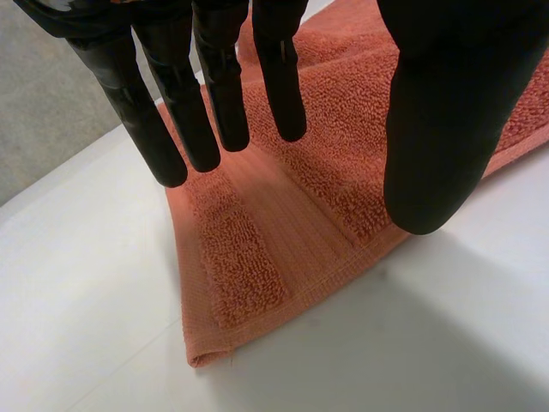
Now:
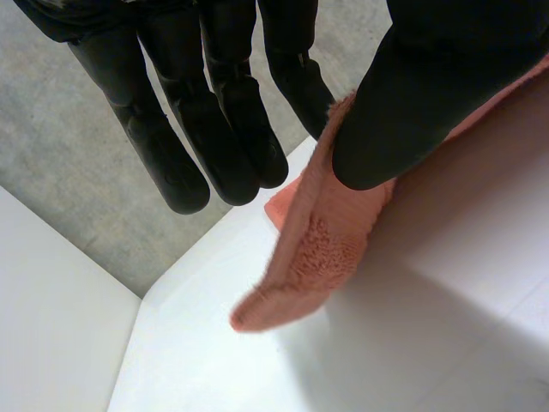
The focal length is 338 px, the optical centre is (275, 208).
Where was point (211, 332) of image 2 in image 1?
[59, 241]
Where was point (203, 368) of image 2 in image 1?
[43, 274]
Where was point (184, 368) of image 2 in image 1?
[21, 277]
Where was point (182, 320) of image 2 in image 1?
[29, 234]
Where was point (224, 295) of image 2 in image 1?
[81, 207]
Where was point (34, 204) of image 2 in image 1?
out of view
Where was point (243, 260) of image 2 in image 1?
[109, 175]
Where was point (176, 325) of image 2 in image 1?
[21, 240]
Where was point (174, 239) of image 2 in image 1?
[35, 156]
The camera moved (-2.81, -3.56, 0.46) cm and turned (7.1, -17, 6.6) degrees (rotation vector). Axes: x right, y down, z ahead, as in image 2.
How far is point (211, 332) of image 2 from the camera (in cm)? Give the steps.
In image 1: (59, 241)
Lens distortion: small
Corrected for the turn = (59, 241) rotated by (-7.1, 17, -6.6) degrees = (184, 294)
Parallax in y = 294 - 332 = -38 px
Pixels from centre = 294 - 208 = 86 px
Depth = (focal length * move down - pixels from centre * move ahead) / parallax = (338 * (-3.56) - 86 * 0.46) / (-38) = (-1203.28 - 39.56) / (-38) = -1242.84 / (-38) = 32.7 cm
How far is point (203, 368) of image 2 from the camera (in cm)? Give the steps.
In image 1: (43, 274)
Lens distortion: small
Corrected for the turn = (43, 274) rotated by (-7.1, 17, -6.6) degrees = (173, 325)
Parallax in y = 325 - 368 = -43 px
Pixels from centre = 325 - 208 = 117 px
Depth = (focal length * move down - pixels from centre * move ahead) / parallax = (338 * (-3.56) - 117 * 0.46) / (-43) = (-1203.28 - 53.82) / (-43) = -1257.1 / (-43) = 29.2 cm
